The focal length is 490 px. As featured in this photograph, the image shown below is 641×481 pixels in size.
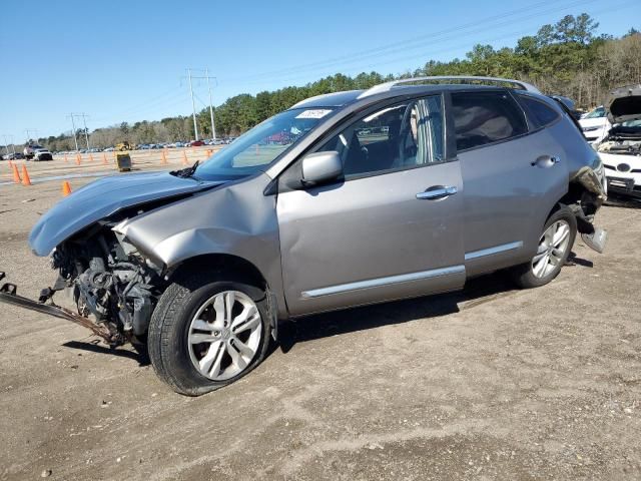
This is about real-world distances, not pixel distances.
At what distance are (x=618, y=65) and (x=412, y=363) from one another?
77.2 metres

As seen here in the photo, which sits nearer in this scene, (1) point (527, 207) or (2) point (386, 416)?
(2) point (386, 416)

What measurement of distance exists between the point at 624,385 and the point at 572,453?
84cm

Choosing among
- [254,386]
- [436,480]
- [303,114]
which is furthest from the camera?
[303,114]

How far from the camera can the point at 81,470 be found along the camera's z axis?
8.33 feet

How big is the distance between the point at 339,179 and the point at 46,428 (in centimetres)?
239

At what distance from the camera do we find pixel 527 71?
7919cm

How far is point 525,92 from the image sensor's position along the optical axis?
178 inches

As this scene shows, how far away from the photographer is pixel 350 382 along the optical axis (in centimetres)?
320

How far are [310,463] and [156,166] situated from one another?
2591cm

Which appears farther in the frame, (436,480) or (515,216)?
(515,216)

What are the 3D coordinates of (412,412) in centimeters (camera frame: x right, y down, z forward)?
(53, 100, 284)

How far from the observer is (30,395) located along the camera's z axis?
3.33 meters

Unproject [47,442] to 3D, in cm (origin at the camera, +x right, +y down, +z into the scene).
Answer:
(-157, 116, 281)

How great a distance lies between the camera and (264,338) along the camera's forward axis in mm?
3371

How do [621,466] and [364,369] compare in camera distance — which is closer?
[621,466]

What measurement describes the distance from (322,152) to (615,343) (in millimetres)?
2520

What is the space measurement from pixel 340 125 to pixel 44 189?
609 inches

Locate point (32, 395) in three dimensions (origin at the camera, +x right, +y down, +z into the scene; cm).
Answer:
(-196, 105, 333)

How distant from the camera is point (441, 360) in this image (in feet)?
11.3

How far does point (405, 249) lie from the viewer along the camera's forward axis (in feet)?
11.5

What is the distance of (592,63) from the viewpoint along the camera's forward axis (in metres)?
76.9

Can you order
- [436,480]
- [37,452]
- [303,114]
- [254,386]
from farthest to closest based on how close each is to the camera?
[303,114] > [254,386] > [37,452] > [436,480]
